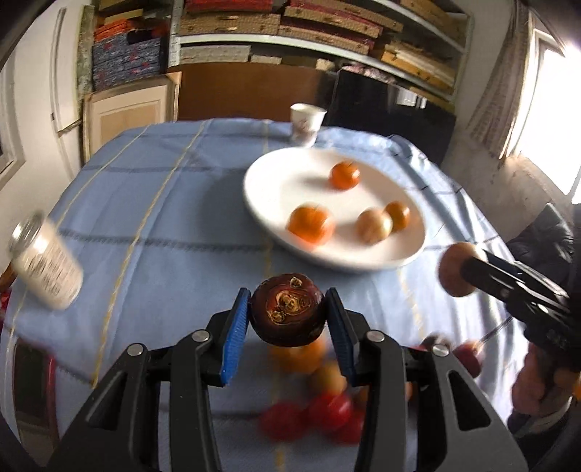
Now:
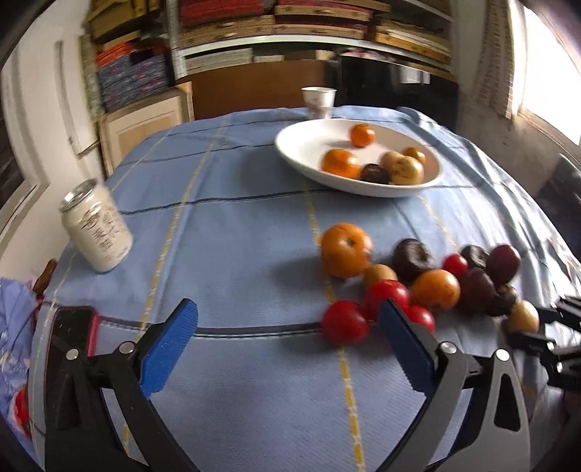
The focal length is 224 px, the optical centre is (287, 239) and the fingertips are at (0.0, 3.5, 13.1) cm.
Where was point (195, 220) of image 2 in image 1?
[145, 267]
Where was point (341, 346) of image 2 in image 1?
[279, 442]
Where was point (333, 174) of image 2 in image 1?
[300, 237]
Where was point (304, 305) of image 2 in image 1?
[248, 392]
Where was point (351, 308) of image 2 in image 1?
[293, 412]
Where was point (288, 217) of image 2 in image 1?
[242, 281]
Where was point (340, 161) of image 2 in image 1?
[310, 225]
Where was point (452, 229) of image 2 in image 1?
[422, 306]
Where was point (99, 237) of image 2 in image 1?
[46, 285]
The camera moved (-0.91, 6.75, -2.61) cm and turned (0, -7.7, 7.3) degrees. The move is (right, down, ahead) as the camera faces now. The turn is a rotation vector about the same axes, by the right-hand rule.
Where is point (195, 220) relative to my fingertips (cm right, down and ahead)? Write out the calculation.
Match in image 1: (145, 267)
Lens distortion: too large to triangulate
Depth ≈ 23.9 cm
Right of the camera ≈ -10.4 cm
Down from the camera ≈ -2.1 cm
From the fingertips = (right, down, depth) - fingertips = (-10.4, -2.1, 23.9) - (0.0, 3.5, 13.1) = (-10.4, -5.6, 10.8) cm
Would the fingertips close on that exact spot? no
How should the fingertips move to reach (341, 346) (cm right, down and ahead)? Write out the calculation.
Match in image 1: (279, 442)
Lens distortion: too large to triangulate
Depth ≈ 14.0 cm
Right of the camera ≈ 3.8 cm
Down from the camera ≈ 7.5 cm
From the fingertips = (right, down, depth) - fingertips = (3.8, 7.5, 14.0) - (0.0, 3.5, 13.1) = (3.8, 4.0, 0.9) cm
Would the fingertips close on that exact spot? no
